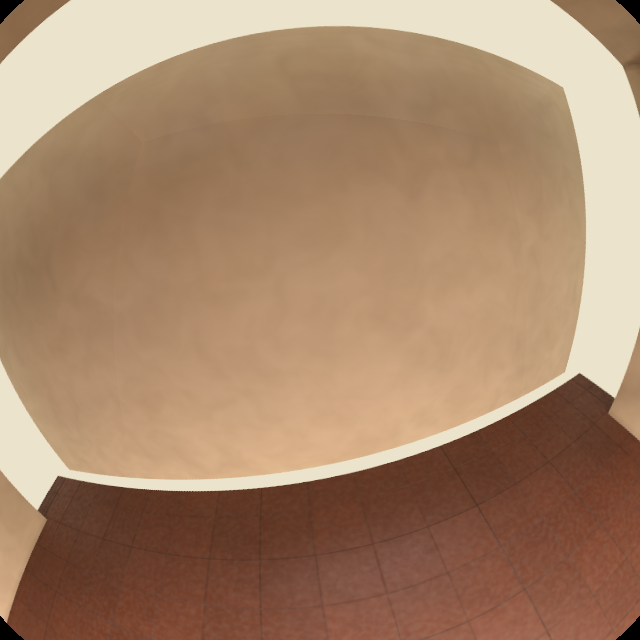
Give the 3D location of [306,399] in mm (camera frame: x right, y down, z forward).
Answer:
(-99, 583, 1868)

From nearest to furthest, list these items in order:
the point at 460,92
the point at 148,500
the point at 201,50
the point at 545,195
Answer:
the point at 201,50 → the point at 460,92 → the point at 545,195 → the point at 148,500

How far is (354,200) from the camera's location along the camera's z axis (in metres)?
1.429

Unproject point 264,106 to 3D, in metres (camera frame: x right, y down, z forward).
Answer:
(-0.325, -1.251, 1.160)

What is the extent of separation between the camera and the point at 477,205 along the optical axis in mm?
1504

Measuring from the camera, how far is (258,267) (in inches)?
59.18

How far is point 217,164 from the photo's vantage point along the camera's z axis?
49.45 inches

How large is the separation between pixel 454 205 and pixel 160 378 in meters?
2.421

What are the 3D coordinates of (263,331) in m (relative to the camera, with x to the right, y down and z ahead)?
(-0.360, 0.073, 1.646)

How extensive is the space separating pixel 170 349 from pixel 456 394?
7.686 ft

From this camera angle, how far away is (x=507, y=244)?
5.348 feet

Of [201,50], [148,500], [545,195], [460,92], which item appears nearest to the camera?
[201,50]

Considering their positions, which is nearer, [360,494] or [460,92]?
[460,92]

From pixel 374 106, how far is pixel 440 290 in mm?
1307

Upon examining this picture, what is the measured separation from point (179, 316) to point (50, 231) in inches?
53.84

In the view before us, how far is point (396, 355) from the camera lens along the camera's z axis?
5.998 ft

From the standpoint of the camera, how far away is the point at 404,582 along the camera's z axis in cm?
102.2

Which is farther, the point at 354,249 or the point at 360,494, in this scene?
the point at 360,494

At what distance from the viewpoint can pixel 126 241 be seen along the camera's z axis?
1.320m

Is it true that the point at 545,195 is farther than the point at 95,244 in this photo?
Yes

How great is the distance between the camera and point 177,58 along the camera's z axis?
91.2cm

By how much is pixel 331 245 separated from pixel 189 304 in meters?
0.958

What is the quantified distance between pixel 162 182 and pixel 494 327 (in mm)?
2653
